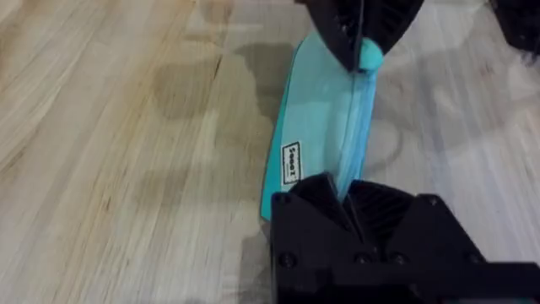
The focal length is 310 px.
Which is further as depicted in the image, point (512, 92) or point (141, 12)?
point (512, 92)

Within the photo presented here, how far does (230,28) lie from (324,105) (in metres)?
0.210

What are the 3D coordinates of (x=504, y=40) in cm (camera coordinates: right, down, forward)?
(33.4, -16.1, 43.5)

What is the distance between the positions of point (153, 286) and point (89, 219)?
74 millimetres

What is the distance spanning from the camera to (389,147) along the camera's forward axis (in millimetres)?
313

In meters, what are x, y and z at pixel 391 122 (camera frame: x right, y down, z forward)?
(0.132, -0.035, 0.330)

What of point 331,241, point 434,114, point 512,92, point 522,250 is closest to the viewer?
point 331,241

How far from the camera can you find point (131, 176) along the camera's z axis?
261mm

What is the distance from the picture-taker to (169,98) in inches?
12.02

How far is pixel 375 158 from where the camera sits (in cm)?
30.4

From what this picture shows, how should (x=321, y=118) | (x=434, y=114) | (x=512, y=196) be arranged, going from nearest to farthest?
(x=321, y=118), (x=512, y=196), (x=434, y=114)

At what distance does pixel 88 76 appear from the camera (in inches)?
12.00

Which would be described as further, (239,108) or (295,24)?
(295,24)

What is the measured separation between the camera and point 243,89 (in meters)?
0.323

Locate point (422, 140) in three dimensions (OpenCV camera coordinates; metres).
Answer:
(0.163, -0.015, 0.323)

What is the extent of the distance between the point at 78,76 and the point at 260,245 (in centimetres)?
24.1

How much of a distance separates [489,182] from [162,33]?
0.382m

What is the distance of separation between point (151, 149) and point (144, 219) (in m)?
0.064

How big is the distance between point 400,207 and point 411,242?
0.111ft

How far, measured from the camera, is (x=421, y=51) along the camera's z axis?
396mm

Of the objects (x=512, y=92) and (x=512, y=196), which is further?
(x=512, y=92)

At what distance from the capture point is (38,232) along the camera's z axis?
0.756 ft

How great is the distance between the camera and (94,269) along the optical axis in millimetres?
223
